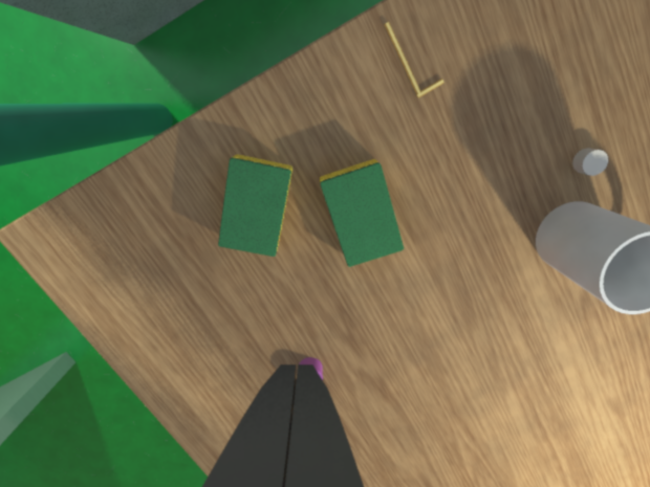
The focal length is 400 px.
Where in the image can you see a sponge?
[254, 204]

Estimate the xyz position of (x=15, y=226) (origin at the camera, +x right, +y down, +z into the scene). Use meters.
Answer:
(-0.338, -0.018, 0.434)

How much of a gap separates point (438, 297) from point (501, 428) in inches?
9.09

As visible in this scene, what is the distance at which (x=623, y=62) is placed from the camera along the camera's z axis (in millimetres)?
396

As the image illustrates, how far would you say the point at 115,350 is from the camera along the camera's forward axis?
0.490 m

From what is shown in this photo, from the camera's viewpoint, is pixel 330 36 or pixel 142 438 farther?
pixel 142 438

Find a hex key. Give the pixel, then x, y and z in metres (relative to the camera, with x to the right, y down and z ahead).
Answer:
(407, 66), at (0.080, -0.173, 0.387)

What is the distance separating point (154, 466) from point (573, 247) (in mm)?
1896

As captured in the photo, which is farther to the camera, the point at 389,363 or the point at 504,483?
the point at 504,483

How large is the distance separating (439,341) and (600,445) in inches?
12.01

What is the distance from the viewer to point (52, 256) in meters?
0.447

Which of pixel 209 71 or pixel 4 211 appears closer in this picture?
pixel 209 71

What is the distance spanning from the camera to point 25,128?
607 mm

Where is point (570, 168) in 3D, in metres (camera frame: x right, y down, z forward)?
(0.267, -0.082, 0.430)

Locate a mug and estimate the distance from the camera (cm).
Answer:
(590,247), 37.0 cm

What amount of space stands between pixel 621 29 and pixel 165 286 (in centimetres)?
54.5

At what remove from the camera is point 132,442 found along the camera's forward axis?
165.9 cm

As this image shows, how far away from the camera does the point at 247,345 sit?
49.3cm

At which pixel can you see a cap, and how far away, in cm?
[590, 161], 41.1 cm

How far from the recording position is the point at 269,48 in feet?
3.865

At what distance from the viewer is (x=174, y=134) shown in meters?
0.407
